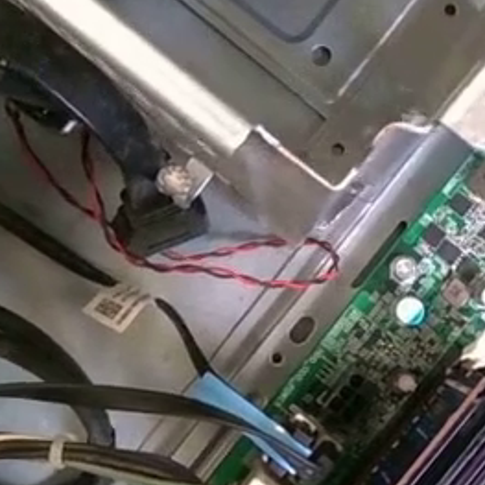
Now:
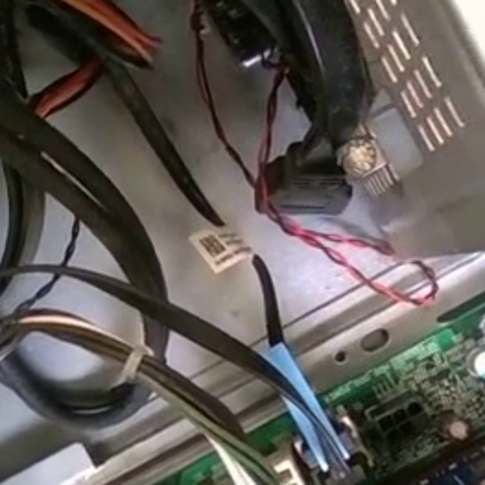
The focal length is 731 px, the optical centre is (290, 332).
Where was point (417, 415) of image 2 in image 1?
[362, 385]
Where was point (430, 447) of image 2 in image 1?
[392, 408]
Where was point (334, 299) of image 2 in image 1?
[253, 305]
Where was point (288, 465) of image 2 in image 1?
[258, 483]
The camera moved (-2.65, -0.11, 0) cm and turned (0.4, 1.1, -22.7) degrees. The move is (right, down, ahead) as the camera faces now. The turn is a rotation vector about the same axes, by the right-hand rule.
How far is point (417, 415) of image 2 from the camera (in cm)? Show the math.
Same point in image 1: (362, 385)
Lens distortion: small
Corrected for the turn = (362, 385) rotated by (-0.4, -1.1, 22.7) degrees = (321, 411)
Shift in x = 321 - 417 = -96 px
Pixels from centre = 321 - 290 = 31 px
Depth = (focal length * move right - pixels from centre * move ahead) / shift = (731 * (-2.65) - 31 * 0) / (-96) = (-1937.15 - 0) / (-96) = -1937.15 / (-96) = 20.2 cm
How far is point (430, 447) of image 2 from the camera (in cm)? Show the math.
Same point in image 1: (392, 408)
Lens distortion: small
Corrected for the turn = (392, 408) rotated by (-0.4, -1.1, 22.7) degrees = (340, 444)
Shift in x = 340 - 430 = -90 px
Pixels from centre = 340 - 290 = 50 px
Depth = (focal length * move right - pixels from centre * move ahead) / shift = (731 * (-2.65) - 50 * 0) / (-90) = (-1937.15 - 0) / (-90) = -1937.15 / (-90) = 21.5 cm
